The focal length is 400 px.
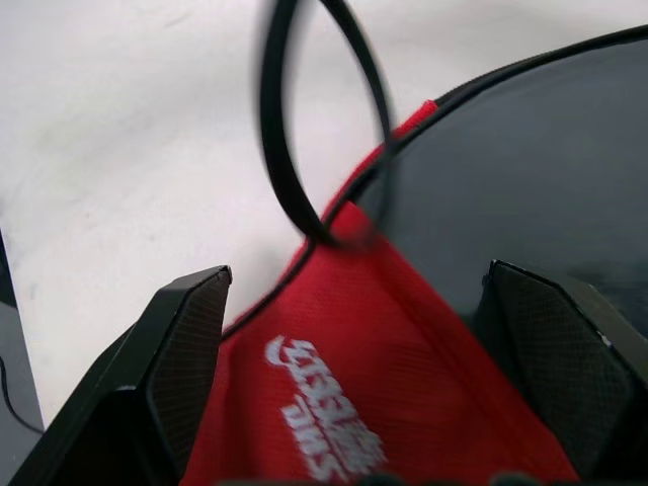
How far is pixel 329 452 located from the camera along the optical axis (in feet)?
0.300

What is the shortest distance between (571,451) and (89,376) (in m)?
0.084

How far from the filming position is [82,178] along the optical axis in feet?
0.588

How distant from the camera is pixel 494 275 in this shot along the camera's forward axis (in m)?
0.098

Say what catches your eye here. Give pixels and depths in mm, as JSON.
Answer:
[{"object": "red panel", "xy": [334, 406], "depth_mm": 96}]

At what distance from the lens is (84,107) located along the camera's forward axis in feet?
0.683

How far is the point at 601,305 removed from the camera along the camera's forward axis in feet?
0.235

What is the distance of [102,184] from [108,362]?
0.136 meters

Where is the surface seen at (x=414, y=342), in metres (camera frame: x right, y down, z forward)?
(0.024, 0.025, 0.099)

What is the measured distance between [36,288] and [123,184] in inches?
2.08

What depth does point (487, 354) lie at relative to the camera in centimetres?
9.3

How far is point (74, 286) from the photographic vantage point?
14.9 centimetres

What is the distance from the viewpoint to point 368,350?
100 mm

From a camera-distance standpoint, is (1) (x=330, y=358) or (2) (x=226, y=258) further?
(2) (x=226, y=258)

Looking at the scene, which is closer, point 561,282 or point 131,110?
point 561,282

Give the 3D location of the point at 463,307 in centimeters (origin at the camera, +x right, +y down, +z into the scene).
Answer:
(3.6, 1.6, 9.8)

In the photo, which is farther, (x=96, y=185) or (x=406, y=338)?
(x=96, y=185)

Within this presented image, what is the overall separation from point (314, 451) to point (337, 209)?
0.199ft
